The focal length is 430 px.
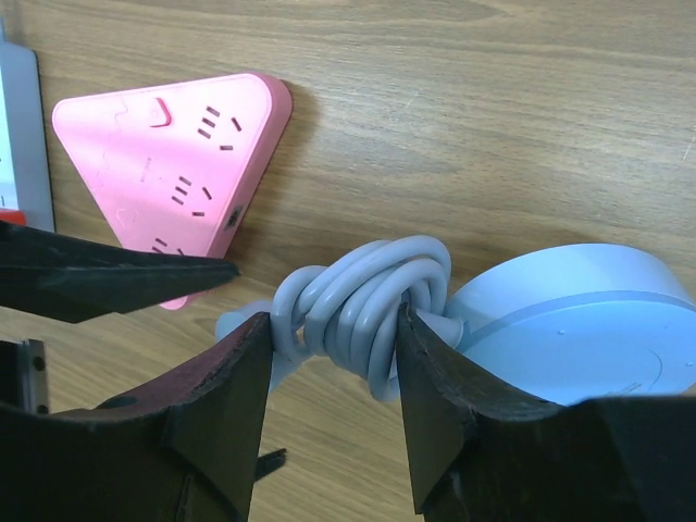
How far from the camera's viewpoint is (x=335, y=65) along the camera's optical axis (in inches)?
8.92

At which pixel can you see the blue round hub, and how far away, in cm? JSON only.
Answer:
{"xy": [576, 326], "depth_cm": 13.7}

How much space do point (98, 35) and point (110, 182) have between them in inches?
4.44

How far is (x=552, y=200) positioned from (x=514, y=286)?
0.253ft

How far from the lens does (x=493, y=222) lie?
21.3 cm

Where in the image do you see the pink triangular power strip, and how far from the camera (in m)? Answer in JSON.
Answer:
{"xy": [162, 141], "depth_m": 0.232}

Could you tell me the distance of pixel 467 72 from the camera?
20.4cm

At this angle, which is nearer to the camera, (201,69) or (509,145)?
(509,145)

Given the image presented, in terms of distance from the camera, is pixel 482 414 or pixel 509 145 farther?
pixel 509 145

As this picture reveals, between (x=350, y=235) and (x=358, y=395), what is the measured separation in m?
0.099

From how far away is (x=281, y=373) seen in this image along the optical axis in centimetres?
15.0

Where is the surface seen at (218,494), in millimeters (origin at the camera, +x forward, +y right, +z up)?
(84, -26, -45)

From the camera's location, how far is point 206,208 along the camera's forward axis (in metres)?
0.239

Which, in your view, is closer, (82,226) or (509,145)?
(509,145)

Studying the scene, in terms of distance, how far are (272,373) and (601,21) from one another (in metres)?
0.196

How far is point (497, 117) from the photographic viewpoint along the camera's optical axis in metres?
0.203

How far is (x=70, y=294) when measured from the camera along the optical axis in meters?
0.153

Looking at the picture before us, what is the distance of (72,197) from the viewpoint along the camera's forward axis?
1.055 ft

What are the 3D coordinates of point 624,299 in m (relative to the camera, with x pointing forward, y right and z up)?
(0.131, 0.085, -0.011)
